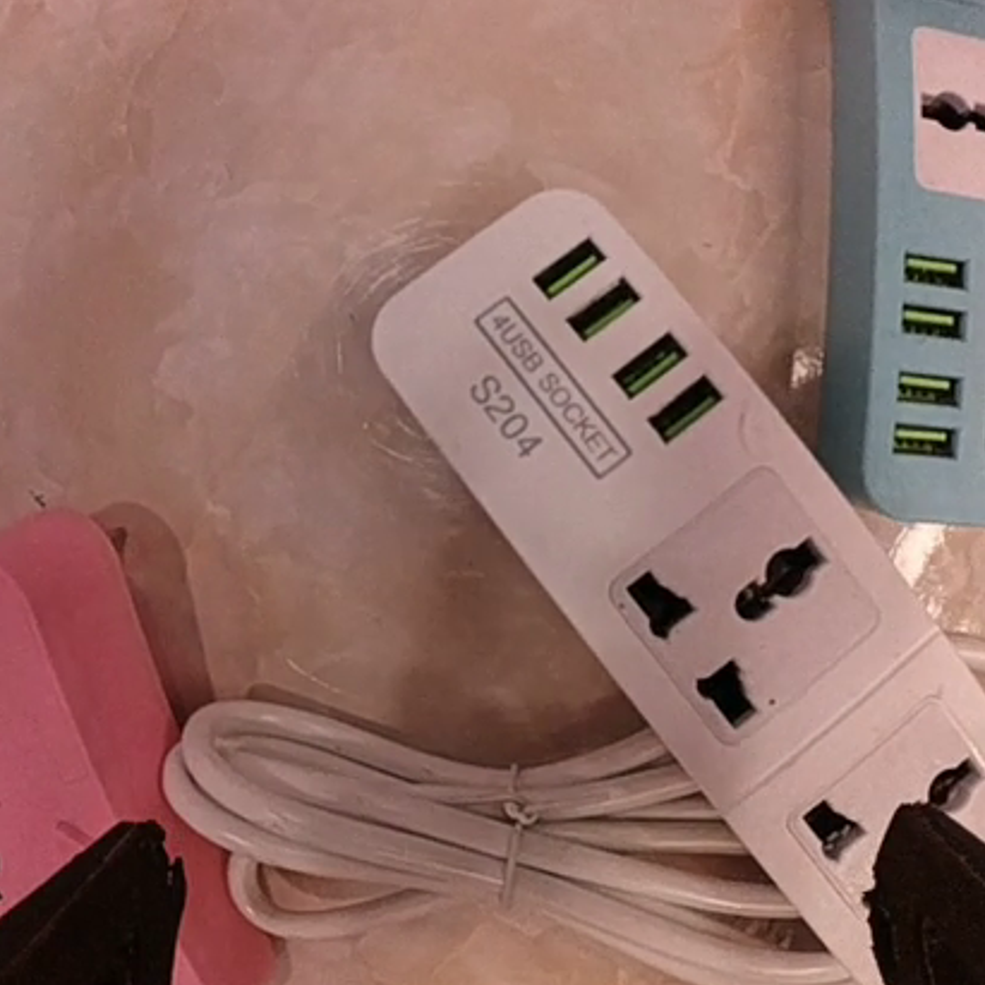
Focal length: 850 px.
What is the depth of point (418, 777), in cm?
17.6
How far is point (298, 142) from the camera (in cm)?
17.8
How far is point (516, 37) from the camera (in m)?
0.17
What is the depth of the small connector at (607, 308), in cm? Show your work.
Real size ≈ 1.3 cm
Edges: (575, 332), (633, 290)
Apparent size = √((633 − 575)² + (332 − 290)²) = 72 px
Distance = focal length × real size ÷ apparent size = 850 × 1.3 ÷ 72 = 15.3 cm
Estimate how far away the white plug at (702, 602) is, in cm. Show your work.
Real size ≈ 4.8 cm
Edges: (610, 673), (840, 496)
Apparent size = √((840 − 610)² + (673 − 496)²) = 290 px
Distance = focal length × real size ÷ apparent size = 850 × 4.8 ÷ 290 = 14.1 cm
